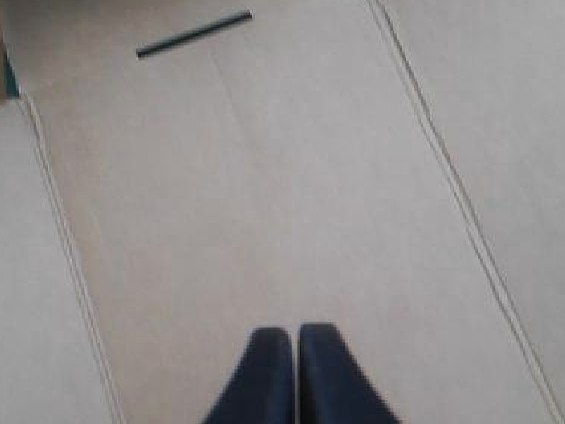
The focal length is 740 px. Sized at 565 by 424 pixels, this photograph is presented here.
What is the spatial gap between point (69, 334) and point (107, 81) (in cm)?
11.8

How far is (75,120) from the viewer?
0.346 meters

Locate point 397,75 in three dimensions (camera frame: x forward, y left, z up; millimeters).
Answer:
(335, -52, 62)

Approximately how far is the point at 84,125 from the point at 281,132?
0.092m

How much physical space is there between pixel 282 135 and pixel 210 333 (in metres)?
0.094

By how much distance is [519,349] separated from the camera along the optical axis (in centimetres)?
31.5

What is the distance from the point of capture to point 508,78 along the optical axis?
32.9cm

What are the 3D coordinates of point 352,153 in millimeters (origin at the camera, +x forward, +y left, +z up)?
(331, -32, 26)

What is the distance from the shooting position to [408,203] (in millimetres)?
326

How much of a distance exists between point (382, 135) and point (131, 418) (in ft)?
0.547

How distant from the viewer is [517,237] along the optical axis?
320mm

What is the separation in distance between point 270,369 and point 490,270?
0.237 m

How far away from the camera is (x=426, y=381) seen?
0.317m

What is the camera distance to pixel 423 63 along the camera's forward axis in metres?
0.334

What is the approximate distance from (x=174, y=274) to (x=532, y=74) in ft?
0.600

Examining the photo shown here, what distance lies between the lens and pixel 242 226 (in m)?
0.332

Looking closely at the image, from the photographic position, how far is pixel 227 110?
339mm

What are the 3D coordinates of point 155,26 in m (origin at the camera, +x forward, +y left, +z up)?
(0.350, 0.060, 0.088)
